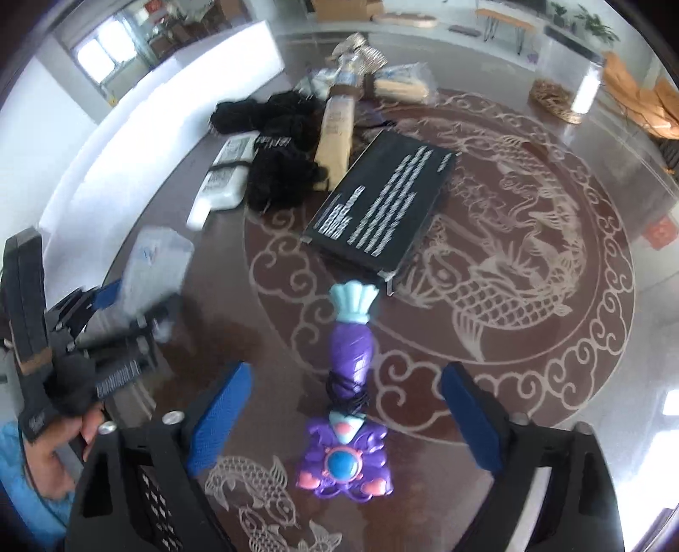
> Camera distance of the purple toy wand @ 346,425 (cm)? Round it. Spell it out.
twelve centimetres
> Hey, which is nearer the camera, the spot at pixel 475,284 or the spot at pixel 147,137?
the spot at pixel 475,284
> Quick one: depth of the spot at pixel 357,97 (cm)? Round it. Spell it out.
seventeen centimetres
